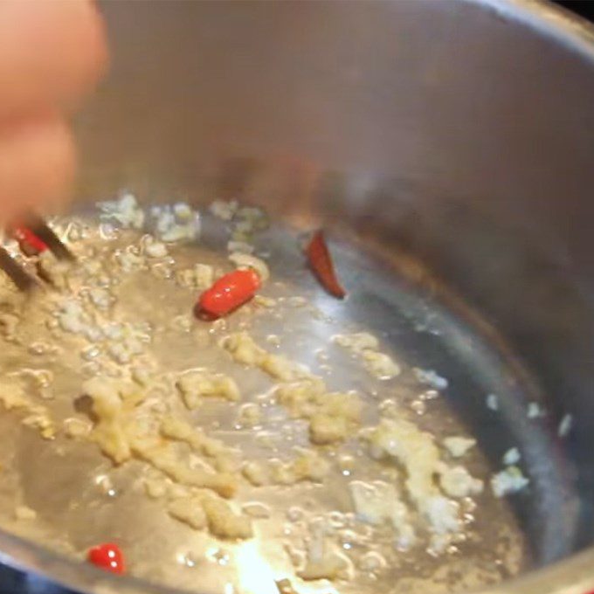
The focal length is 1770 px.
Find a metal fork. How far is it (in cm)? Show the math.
Position in the image: (14, 265)
Edges: (3, 271), (54, 232)
Size in the image = sqrt((54 - 3)^2 + (271 - 232)^2) = 64 px
Real size: about 2.2 cm
Depth = focal length * real size / size in the image = 1770 * 2.2 / 64 = 60.8 cm
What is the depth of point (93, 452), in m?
0.556
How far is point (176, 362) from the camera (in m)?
0.595
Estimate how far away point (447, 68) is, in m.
0.631
